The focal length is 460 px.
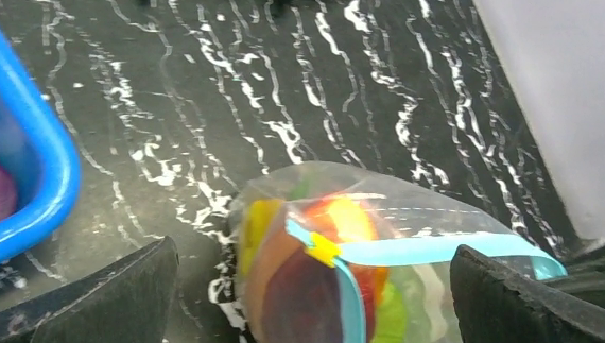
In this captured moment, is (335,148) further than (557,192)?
No

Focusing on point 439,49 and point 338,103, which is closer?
point 338,103

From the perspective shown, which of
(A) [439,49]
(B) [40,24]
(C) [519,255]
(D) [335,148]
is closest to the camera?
(C) [519,255]

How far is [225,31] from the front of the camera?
18.38 inches

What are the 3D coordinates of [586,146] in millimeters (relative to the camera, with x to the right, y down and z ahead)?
(420, -38, 663)

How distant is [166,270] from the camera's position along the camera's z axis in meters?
0.14

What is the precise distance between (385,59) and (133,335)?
50.6 centimetres

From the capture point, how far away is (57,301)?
0.310ft

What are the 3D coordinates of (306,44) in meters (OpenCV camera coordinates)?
(0.005, -0.139, 0.512)

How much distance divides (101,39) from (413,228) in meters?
0.33

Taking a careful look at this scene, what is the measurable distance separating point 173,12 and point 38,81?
0.452 ft

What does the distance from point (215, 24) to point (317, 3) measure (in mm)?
133

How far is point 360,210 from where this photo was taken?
0.679ft

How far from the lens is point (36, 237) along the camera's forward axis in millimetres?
241

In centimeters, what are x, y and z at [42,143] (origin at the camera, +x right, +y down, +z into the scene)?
(-13.9, -1.5, 25.1)

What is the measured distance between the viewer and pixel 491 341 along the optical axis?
10.8 centimetres

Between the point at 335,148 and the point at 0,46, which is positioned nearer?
the point at 0,46

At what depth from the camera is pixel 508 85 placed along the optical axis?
679 millimetres

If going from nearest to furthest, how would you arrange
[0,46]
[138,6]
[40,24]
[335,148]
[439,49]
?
1. [0,46]
2. [40,24]
3. [138,6]
4. [335,148]
5. [439,49]

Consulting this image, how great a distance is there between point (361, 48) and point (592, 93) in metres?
0.35

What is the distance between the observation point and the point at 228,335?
0.40 m

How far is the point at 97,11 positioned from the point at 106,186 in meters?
0.15

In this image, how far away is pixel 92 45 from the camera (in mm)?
401
